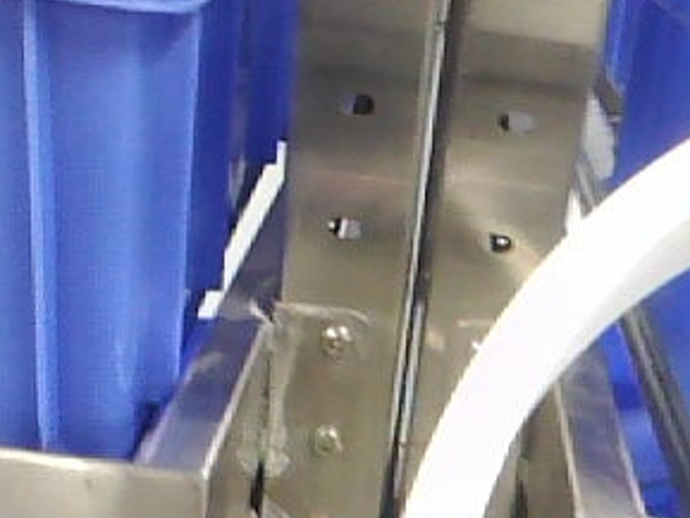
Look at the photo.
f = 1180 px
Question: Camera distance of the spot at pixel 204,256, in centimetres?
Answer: 41.6 centimetres

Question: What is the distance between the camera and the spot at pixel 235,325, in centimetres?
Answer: 42.8 centimetres

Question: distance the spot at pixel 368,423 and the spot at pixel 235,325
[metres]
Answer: 0.085 metres

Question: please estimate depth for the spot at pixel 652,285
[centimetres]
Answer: 13.6 centimetres

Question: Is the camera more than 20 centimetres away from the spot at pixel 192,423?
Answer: yes

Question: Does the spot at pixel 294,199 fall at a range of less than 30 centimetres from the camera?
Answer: no

